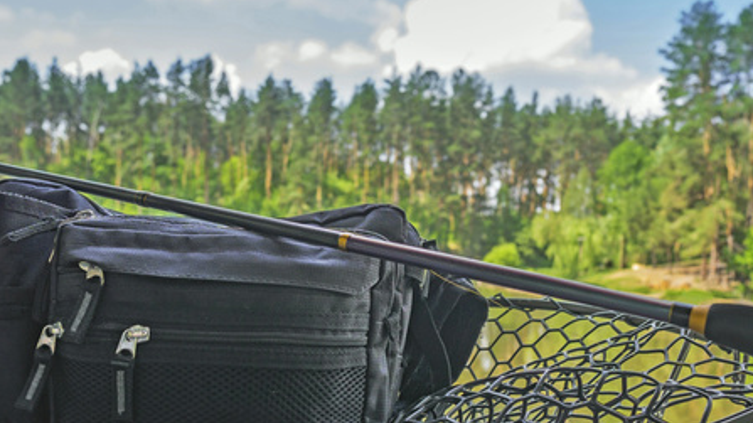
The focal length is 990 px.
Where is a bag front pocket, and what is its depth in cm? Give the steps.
Pixel: (211, 398)
Endpoints: (53, 395), (363, 398)
Size in the image = √((363 − 53)² + (398 − 395)²) = 310 px
Real size ≈ 18.6 cm
Distance from the camera = focal length × real size / size in the image = 990 × 18.6 / 310 = 59.4 cm
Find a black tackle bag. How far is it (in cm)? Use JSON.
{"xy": [172, 332], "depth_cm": 58.9}
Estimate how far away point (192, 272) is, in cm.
59.0
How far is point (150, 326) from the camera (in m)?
0.59
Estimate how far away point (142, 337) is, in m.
0.58
